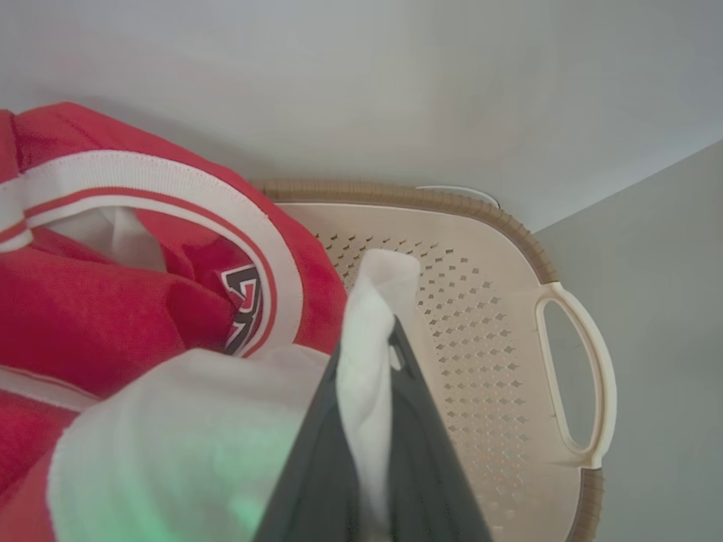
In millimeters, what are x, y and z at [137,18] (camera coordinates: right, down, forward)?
(-79, -89, 132)

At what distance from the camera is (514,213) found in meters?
0.30

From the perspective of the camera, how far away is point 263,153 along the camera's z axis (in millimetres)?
210

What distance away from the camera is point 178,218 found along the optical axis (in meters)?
0.16

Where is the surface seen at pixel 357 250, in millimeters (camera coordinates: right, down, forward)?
(-2, -15, 278)

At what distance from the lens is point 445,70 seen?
0.515 ft

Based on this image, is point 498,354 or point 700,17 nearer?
point 700,17

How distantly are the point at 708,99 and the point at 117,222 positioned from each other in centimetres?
28.3

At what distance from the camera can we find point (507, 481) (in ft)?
0.81

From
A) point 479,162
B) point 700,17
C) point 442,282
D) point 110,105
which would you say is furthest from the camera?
point 442,282

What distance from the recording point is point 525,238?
0.24 m

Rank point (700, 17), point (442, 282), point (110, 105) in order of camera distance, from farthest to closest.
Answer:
point (442, 282)
point (110, 105)
point (700, 17)

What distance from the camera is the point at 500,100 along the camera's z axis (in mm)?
173

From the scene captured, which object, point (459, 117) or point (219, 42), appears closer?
point (219, 42)

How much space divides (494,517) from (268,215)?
24.7 centimetres

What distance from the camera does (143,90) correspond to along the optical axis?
0.538ft

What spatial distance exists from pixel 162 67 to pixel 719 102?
25.8cm

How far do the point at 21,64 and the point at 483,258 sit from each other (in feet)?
0.87

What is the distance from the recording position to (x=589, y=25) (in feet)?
0.44

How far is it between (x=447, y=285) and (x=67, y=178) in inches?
9.74

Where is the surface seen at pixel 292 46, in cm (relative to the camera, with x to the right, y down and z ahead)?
(-2.6, -8.6, 14.5)

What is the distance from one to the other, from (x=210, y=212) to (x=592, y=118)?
0.633 ft

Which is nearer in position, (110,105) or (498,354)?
(110,105)
